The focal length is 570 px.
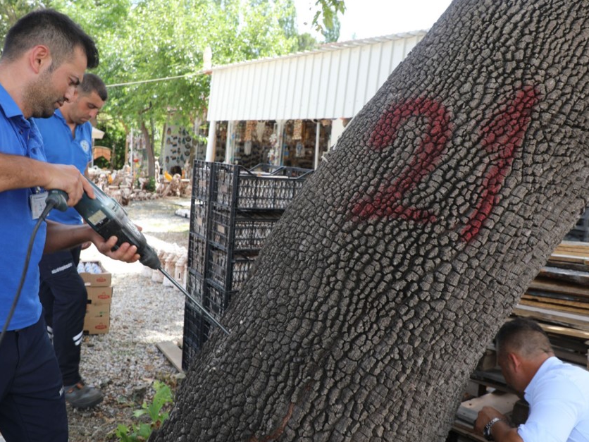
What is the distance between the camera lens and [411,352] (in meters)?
1.84

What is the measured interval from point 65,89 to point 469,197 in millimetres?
1449

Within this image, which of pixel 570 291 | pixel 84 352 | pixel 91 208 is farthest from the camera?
pixel 84 352

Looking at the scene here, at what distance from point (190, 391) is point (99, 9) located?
73.0 feet

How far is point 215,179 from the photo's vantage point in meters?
4.34

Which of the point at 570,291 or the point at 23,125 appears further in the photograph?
the point at 570,291

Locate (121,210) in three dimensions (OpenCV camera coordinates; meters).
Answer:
(-0.71, -0.04, 2.33)

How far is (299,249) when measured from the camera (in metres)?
2.02

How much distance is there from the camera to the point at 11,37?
2.01m

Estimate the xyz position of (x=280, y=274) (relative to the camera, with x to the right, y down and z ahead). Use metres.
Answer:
(-0.05, 0.19, 2.05)

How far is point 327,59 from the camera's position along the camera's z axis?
10020 millimetres

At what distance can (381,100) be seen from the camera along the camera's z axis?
6.92 ft

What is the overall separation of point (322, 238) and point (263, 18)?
18907 mm

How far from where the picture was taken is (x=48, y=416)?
85.2 inches

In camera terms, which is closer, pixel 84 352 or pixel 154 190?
pixel 84 352

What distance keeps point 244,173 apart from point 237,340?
6.99 ft

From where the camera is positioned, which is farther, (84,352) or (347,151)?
(84,352)

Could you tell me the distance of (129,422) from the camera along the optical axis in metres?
3.85

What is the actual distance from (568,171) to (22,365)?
6.58 ft

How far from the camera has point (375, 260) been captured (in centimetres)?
186

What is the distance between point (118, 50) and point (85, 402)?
56.0 feet

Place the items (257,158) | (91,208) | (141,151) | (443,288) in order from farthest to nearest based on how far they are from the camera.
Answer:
1. (141,151)
2. (257,158)
3. (91,208)
4. (443,288)

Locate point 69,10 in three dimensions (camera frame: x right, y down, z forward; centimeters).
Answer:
(-868, -810, 2194)
